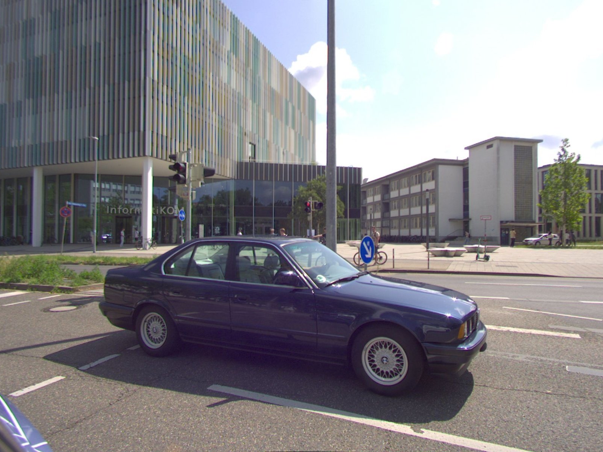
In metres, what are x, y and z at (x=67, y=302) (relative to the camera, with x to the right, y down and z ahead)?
(-5.11, 1.63, 8.31)

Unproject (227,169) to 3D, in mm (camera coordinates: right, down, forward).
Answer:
(-8861, -6580, 45113)

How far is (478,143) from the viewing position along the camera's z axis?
158 feet

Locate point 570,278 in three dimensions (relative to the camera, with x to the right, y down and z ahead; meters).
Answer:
(9.93, 1.89, 13.73)

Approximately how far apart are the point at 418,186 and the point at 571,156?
79.8 ft

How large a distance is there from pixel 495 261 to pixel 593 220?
186 feet

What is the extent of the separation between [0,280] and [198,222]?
35.6 meters

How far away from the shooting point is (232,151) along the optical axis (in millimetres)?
46277

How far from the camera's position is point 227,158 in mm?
45165

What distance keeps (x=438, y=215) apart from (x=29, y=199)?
5174 cm

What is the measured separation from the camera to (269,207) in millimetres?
47797

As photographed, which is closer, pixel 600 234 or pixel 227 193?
pixel 227 193

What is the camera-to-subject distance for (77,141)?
36.3 metres

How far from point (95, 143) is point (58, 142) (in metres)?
5.49

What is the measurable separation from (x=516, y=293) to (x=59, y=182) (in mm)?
48639

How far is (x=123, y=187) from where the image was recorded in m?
44.1

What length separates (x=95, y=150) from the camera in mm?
35408

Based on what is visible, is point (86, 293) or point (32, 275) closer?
point (86, 293)

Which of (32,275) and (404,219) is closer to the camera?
(32,275)

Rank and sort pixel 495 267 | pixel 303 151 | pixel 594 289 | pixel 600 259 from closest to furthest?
pixel 594 289, pixel 495 267, pixel 600 259, pixel 303 151

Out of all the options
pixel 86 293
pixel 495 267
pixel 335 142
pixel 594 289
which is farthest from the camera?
pixel 495 267

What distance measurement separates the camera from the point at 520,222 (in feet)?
152

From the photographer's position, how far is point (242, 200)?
155 ft
